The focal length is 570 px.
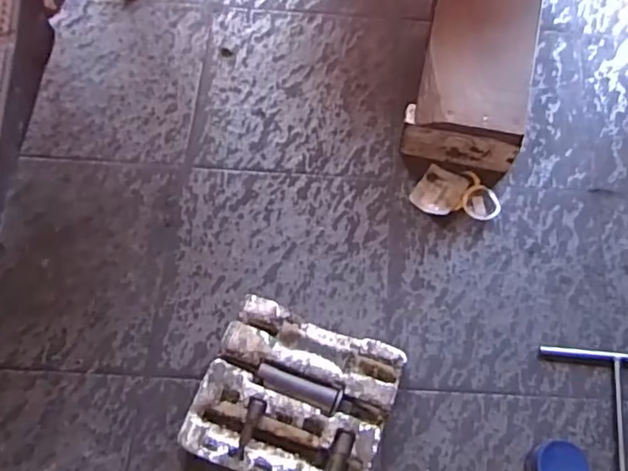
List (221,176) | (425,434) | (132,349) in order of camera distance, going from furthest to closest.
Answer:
1. (221,176)
2. (132,349)
3. (425,434)

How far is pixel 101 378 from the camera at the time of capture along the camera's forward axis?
0.741m

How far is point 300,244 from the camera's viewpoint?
0.794 metres

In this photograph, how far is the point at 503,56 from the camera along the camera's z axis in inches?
30.67

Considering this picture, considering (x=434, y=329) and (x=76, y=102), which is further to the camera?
(x=76, y=102)

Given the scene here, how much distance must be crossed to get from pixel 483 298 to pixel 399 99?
334 millimetres

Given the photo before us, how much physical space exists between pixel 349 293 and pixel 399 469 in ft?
0.753

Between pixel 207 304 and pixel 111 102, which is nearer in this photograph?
pixel 207 304

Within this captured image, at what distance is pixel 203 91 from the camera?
90.3cm

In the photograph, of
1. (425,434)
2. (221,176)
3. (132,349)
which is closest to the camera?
(425,434)

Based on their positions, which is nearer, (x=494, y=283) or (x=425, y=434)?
(x=425, y=434)

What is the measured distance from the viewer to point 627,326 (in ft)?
2.358

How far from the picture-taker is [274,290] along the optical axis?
77.0cm

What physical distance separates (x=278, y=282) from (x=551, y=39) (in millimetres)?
600

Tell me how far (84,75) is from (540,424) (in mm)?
821

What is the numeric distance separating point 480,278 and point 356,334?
0.610 ft

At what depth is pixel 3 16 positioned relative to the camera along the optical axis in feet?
1.888

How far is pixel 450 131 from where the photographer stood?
75.8 cm

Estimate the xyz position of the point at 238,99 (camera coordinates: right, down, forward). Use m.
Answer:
(-0.110, -0.204, 0.892)

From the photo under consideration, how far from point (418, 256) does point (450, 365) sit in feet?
0.505

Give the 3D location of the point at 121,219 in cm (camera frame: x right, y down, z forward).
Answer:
(-26.1, -2.1, 82.9)

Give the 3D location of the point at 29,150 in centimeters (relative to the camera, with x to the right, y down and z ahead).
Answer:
(-40.0, -12.0, 87.4)

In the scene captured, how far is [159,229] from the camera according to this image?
817 mm
